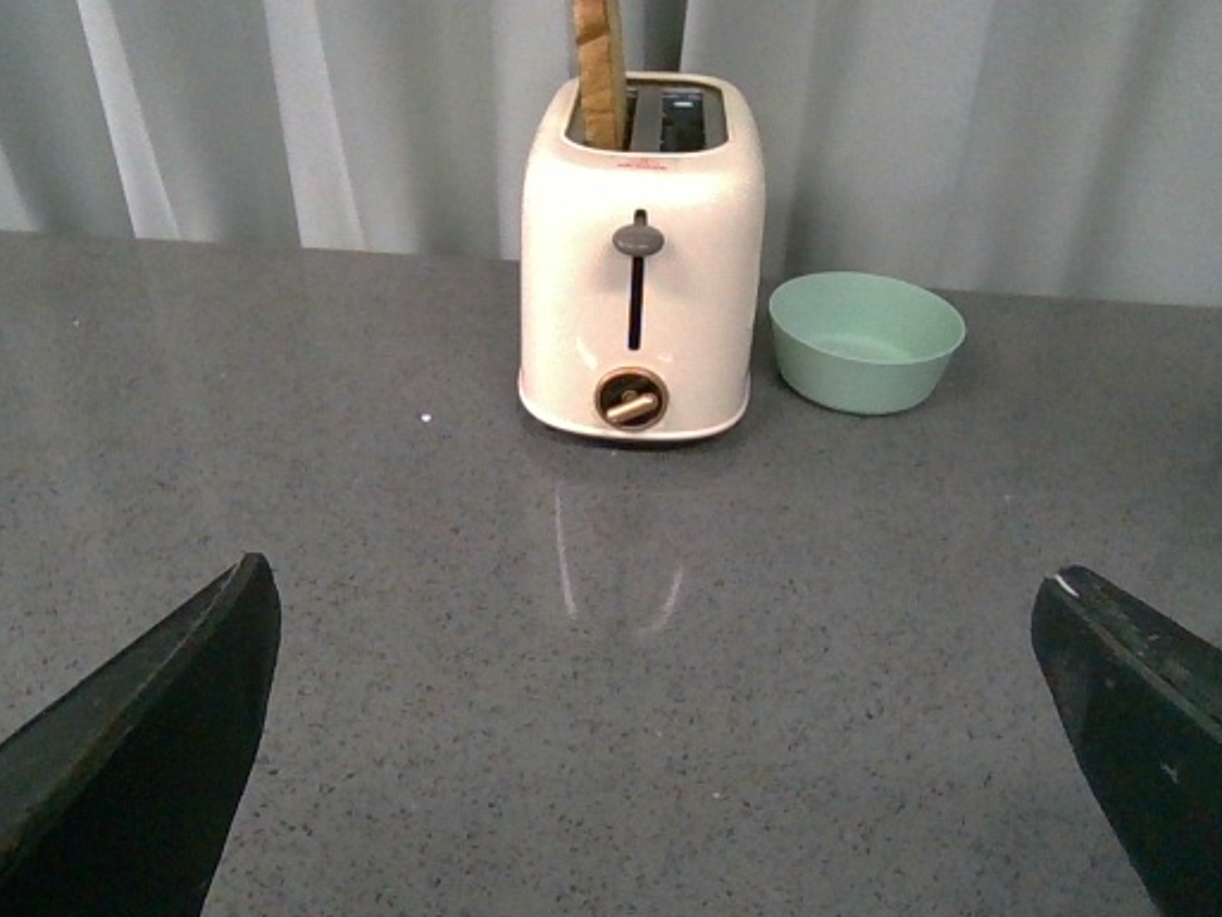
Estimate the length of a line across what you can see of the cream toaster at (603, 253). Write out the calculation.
Physical size: about 12.3 cm
Edge pixels: (520, 249), (758, 262)
Apparent size = sqrt((758 - 520)^2 + (262 - 249)^2) = 238 px
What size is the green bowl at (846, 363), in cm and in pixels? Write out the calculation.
Physical size: about 11.0 cm
Edge pixels: (775, 342), (961, 342)
Apparent size = 961 - 775 = 186 px
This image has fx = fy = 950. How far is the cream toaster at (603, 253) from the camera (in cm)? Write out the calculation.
Distance = focal length * physical size / apparent size = 950 * 12.3 / 238 = 49.1 cm
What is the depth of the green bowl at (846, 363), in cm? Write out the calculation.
Distance = focal length * physical size / apparent size = 950 * 11.0 / 186 = 56.2 cm
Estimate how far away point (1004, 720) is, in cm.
38.2
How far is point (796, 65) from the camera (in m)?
0.677
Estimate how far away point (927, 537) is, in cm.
48.2
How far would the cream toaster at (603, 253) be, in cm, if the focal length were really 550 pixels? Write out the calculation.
Distance = focal length * physical size / apparent size = 550 * 12.3 / 238 = 28.4 cm
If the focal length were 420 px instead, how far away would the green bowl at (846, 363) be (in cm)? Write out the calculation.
Distance = focal length * physical size / apparent size = 420 * 11.0 / 186 = 24.8 cm
